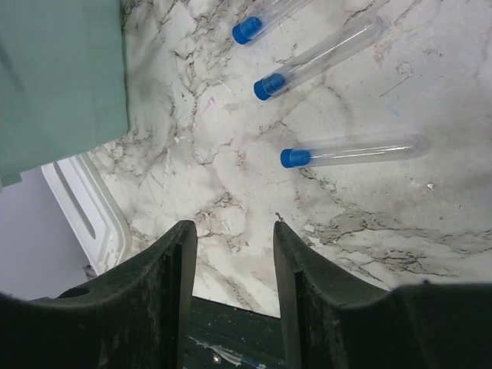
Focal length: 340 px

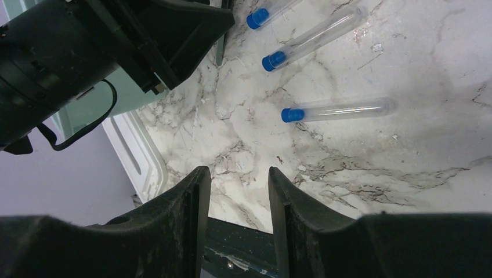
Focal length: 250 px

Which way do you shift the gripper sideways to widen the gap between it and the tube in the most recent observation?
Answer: left
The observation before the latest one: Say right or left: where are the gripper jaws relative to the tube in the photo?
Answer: left
